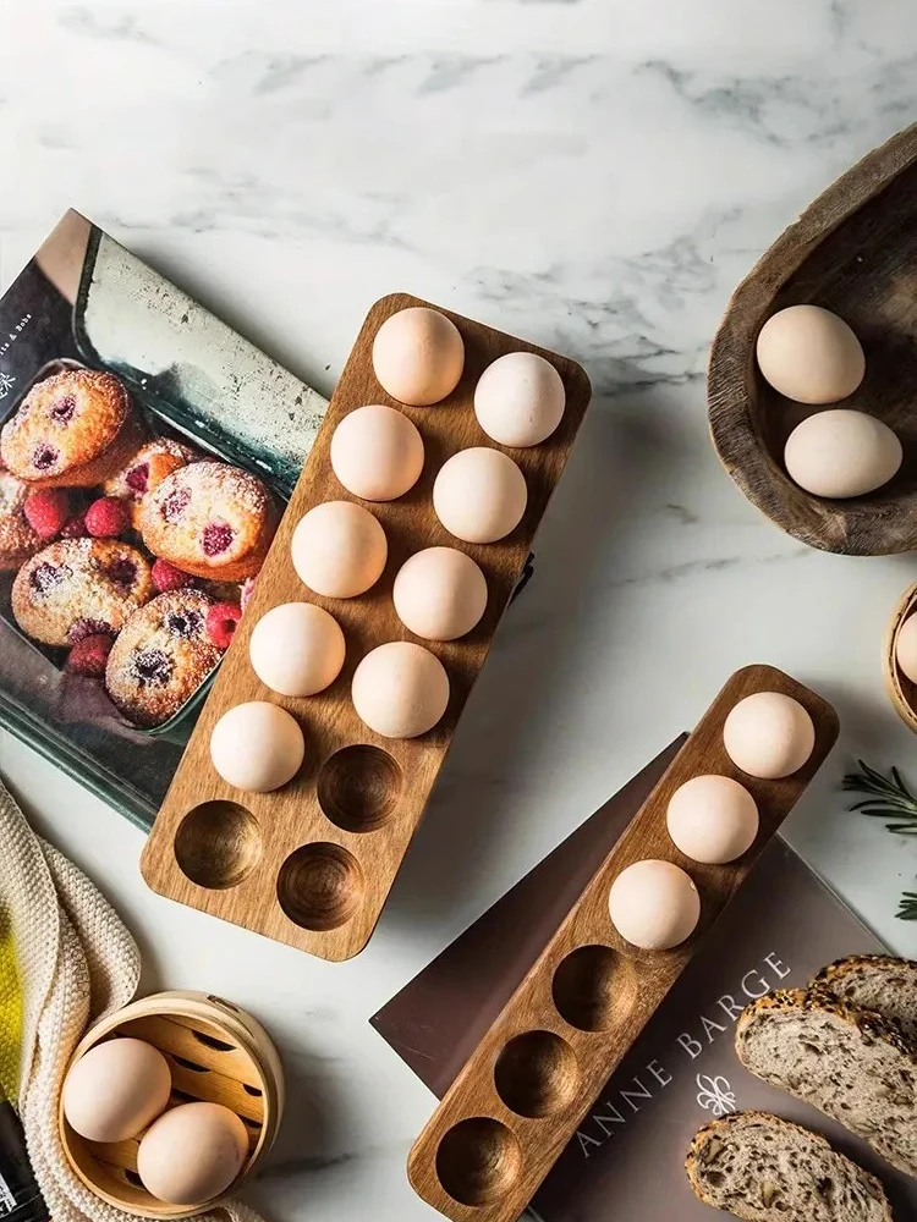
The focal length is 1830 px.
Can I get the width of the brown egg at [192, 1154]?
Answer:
approx. 4.7 centimeters
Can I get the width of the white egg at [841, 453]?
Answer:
approx. 4.2 centimeters
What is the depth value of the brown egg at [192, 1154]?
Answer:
approx. 86.8 centimeters
